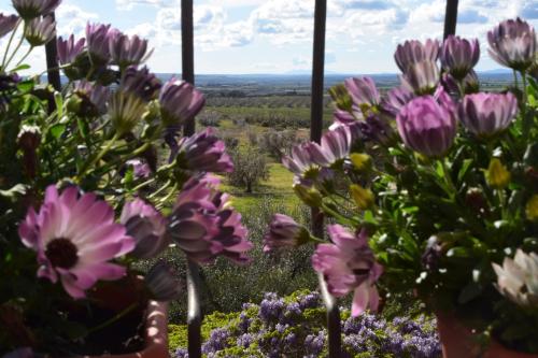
Find which of the lavender-colored flower at 75,240 and the metal pole at 53,61 lies farther from the camera.
A: the metal pole
B: the lavender-colored flower
-> A
Quick check: how far is the metal pole at 53,61 from the green stem at 113,318?
A: 841 millimeters
B: 355 millimeters
C: 546 millimeters
-> B
Hey, which is nearer the camera, the spot at 525,286 or the spot at 85,100?
A: the spot at 85,100
B: the spot at 525,286
-> B
